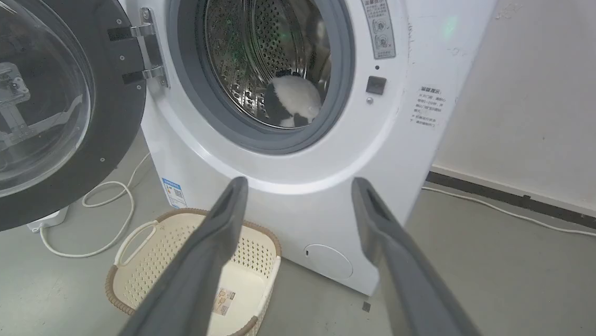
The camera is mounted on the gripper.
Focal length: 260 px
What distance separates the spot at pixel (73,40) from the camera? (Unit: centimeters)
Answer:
39.0 cm
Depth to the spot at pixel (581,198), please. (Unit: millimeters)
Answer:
770 mm
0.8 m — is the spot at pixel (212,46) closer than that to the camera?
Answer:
yep
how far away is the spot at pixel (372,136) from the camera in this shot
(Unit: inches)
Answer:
16.2 in
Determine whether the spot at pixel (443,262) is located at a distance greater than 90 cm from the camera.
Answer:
nope
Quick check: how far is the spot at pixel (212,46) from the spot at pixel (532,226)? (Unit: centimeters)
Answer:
107.6 cm
